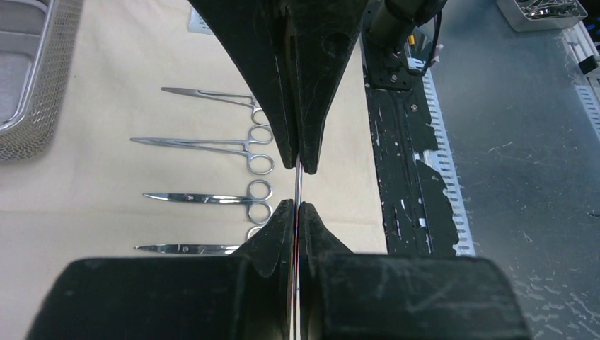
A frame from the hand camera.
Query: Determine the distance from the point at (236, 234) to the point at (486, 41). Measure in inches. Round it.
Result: Just about 23 inches.
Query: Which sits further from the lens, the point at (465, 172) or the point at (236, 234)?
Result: Farther: the point at (465, 172)
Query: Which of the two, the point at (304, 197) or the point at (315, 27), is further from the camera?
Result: The point at (304, 197) lies farther out.
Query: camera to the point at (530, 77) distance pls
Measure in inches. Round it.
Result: That's 23 inches.
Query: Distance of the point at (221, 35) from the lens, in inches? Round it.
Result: Roughly 4 inches.
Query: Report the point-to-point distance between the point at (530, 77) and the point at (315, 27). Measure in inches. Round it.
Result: ~26 inches
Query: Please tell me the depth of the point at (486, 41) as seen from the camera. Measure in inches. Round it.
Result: I'd estimate 23 inches.
